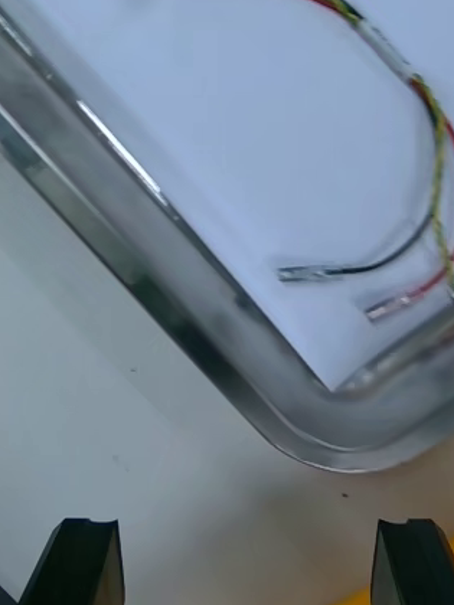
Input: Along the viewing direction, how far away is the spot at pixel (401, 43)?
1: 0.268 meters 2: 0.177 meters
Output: 2
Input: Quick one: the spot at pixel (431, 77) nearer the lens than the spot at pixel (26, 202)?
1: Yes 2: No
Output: 1
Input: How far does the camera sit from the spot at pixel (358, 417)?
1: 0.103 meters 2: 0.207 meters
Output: 2
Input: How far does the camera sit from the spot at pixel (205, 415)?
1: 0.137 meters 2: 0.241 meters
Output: 2
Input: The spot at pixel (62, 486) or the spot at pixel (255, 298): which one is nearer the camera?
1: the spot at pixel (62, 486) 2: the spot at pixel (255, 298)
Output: 2
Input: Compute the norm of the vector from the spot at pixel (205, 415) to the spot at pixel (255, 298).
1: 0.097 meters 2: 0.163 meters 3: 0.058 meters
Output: 3
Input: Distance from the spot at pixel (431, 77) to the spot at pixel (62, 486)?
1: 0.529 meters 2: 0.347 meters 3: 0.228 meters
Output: 3
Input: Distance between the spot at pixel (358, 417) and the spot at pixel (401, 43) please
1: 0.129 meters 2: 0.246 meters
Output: 1
